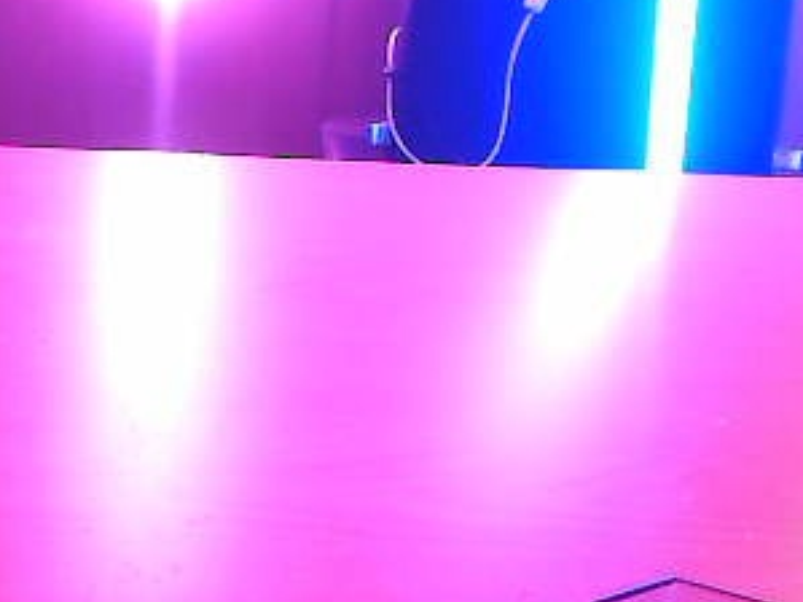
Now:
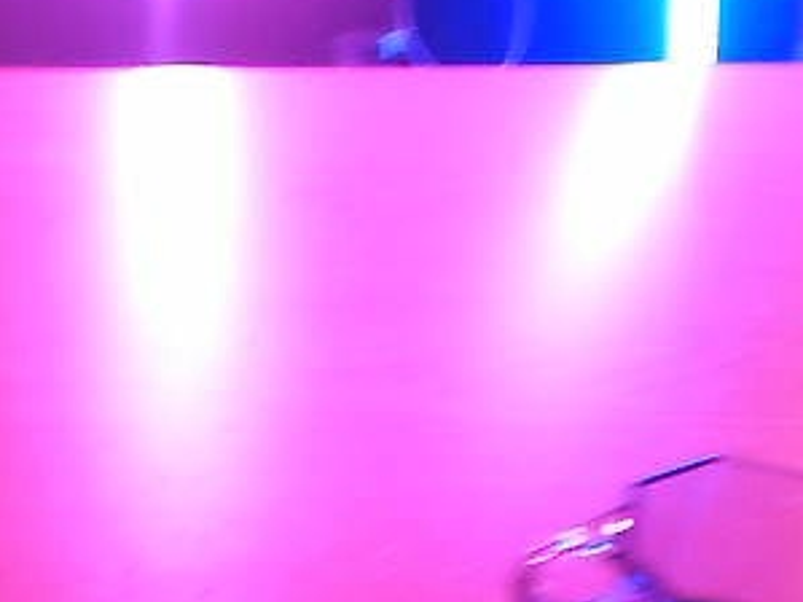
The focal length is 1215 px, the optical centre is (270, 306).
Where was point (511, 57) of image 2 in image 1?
[492, 157]
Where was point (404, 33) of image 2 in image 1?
[389, 125]
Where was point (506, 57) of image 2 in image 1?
[488, 157]
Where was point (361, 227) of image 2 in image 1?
[338, 321]
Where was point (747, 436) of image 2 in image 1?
[707, 550]
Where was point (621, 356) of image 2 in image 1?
[587, 463]
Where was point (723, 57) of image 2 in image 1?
[699, 164]
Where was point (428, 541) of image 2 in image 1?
out of view
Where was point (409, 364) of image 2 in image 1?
[379, 462]
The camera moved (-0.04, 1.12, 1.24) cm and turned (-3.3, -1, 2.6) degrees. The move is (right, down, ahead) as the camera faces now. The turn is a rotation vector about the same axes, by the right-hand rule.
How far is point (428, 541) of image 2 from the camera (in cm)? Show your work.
Match in image 1: out of view, so can't triangulate
Estimated depth ≈ 47.4 cm
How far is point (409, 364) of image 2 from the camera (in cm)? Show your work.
Match in image 1: (379, 462)
Lens distortion: small
Corrected for the turn = (379, 462) rotated by (3.3, 1, -2.6) degrees = (405, 386)
Disparity in y = 386 - 364 = 22 px
Pixels from centre = 386 - 306 = 80 px
Depth = (focal length · move down - pixels from centre · move ahead) / disparity = (1215 · 1.12 - 80 · 1.24) / 22 = (1360.8 - 99.2) / 22 = 1261.6 / 22 = 57.3 cm
